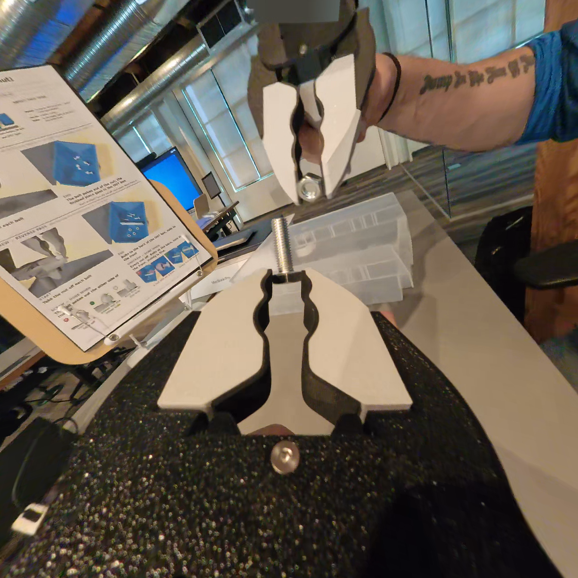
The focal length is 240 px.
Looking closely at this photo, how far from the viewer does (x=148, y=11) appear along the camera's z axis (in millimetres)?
2475

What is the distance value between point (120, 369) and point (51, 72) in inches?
23.30

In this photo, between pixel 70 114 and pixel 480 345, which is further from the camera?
pixel 70 114

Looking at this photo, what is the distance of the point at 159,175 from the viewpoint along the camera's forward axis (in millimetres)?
4299

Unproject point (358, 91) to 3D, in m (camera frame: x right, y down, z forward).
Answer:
(0.044, -0.126, 0.155)

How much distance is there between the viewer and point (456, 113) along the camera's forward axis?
26.6cm

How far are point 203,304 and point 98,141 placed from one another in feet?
1.323

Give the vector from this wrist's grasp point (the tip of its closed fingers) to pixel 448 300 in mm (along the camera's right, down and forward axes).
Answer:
(213, 25, 180)

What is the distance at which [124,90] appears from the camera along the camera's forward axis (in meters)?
4.410

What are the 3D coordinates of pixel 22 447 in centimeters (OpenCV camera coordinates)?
(-42.4, 25.2, 38.7)

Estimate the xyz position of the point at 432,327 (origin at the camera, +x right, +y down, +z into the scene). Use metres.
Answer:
(0.177, 0.047, 0.300)

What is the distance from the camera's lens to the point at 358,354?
0.076 meters

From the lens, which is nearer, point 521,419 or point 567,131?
point 521,419

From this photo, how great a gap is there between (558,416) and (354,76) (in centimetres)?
28.9

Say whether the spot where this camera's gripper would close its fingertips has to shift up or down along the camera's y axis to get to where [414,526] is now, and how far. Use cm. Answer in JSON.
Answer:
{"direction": "down", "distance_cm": 4.9}

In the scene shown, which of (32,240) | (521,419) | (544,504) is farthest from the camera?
(32,240)

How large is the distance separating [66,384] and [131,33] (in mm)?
3834

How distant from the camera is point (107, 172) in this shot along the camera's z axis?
461mm

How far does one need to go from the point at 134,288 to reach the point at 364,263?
41.5cm

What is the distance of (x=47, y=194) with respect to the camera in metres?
0.407

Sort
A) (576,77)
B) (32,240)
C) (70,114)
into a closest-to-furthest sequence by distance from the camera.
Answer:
(576,77)
(32,240)
(70,114)

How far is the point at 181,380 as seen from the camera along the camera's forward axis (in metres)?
0.068

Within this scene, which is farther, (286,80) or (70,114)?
(70,114)

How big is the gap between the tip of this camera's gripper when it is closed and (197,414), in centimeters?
9.5

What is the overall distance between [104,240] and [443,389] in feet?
1.800

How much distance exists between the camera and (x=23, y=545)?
12.84 inches

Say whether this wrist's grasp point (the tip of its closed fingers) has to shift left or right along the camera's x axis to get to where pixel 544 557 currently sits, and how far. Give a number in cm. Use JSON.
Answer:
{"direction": "right", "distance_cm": 4.3}
